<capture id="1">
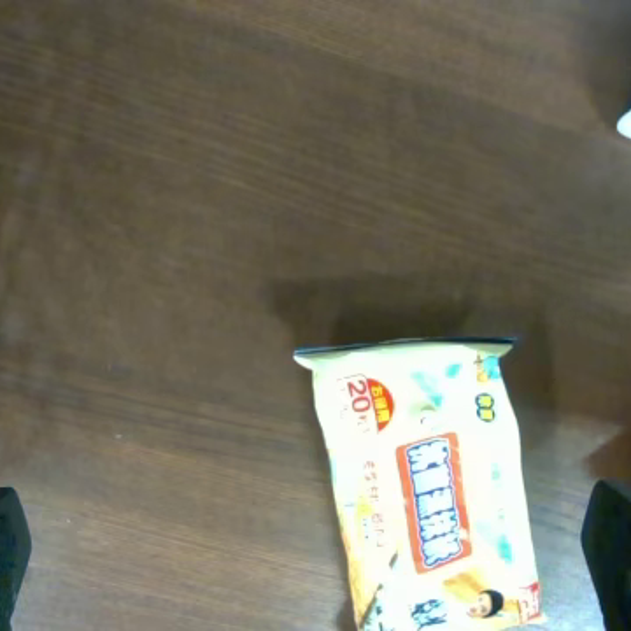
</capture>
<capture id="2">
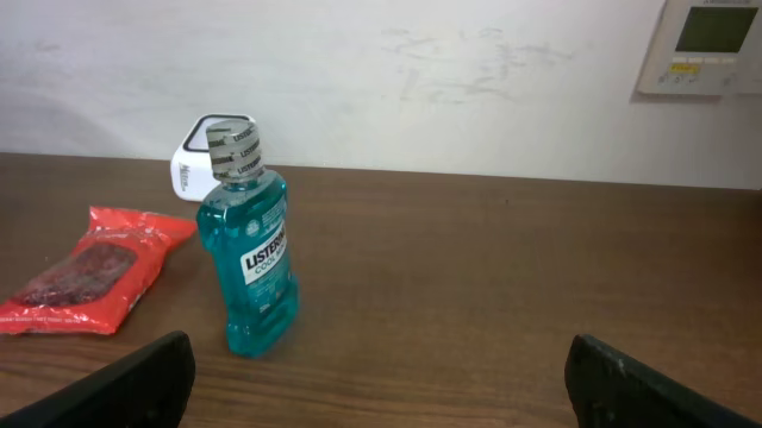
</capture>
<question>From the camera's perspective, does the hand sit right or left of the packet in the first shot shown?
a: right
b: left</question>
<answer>b</answer>
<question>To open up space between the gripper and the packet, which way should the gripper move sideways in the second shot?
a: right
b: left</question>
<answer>a</answer>
